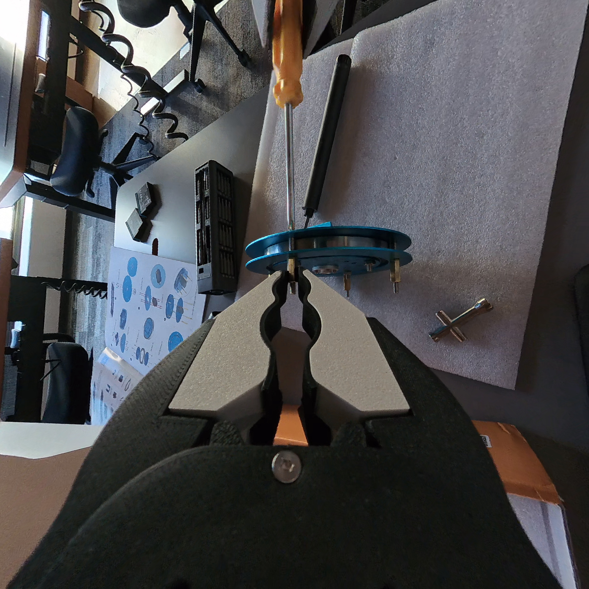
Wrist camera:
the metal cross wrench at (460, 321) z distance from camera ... 7.2 in
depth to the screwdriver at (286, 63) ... 5.2 in
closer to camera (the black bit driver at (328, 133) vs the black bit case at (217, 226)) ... the black bit driver
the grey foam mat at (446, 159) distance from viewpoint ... 8.0 in
